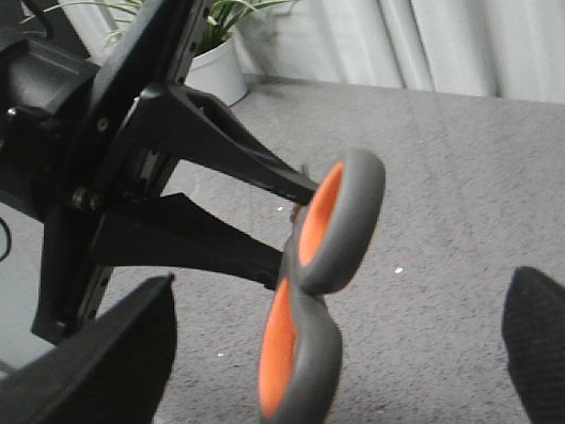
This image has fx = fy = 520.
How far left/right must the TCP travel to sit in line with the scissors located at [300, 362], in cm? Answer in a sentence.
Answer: The sideways correction needed to align the end effector with the scissors located at [300, 362] is 1.0cm to the left.
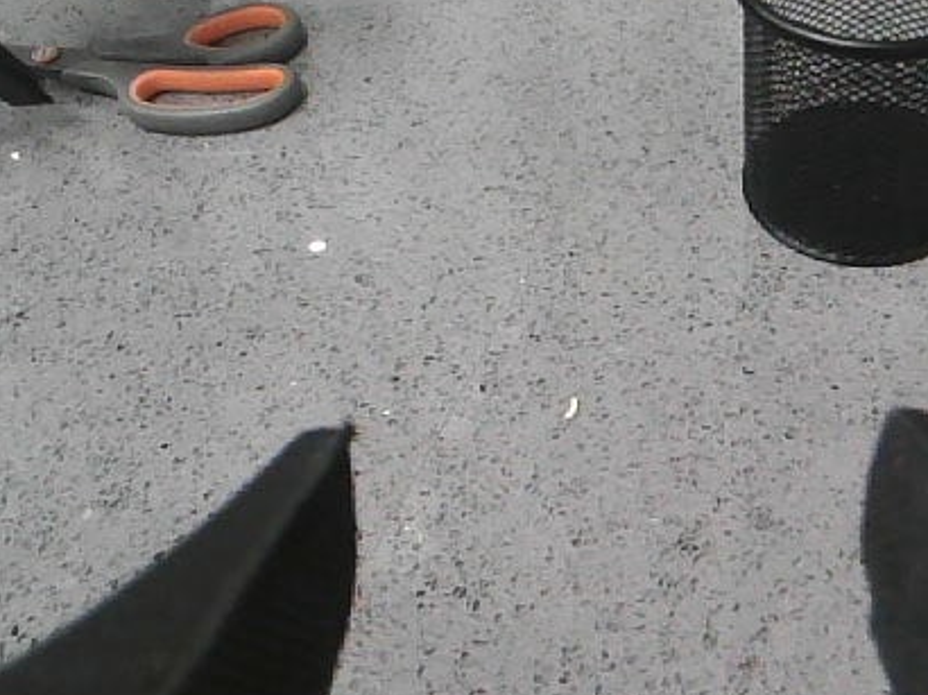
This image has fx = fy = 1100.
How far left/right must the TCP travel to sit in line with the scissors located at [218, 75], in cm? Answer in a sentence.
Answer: The sideways correction needed to align the end effector with the scissors located at [218, 75] is 15.8cm to the left.
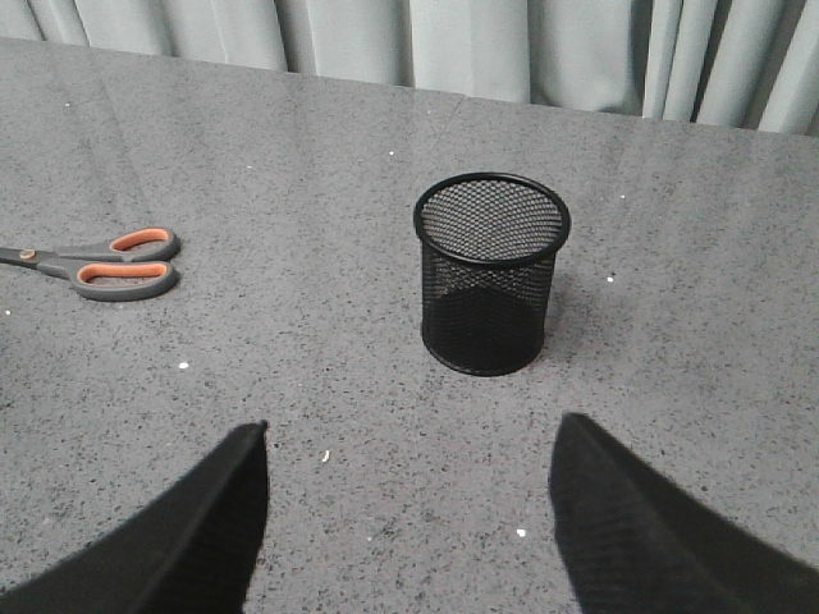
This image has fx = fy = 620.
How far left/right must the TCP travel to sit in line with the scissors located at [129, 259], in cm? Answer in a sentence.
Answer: The sideways correction needed to align the end effector with the scissors located at [129, 259] is 20.9cm to the left.
